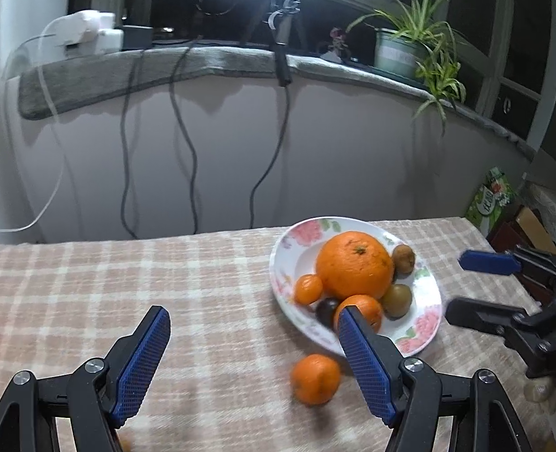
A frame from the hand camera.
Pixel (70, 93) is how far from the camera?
27.7 cm
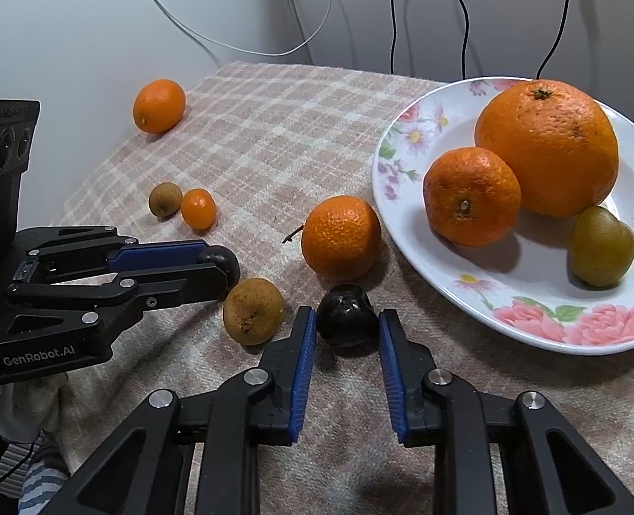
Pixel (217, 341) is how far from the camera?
14.5 cm
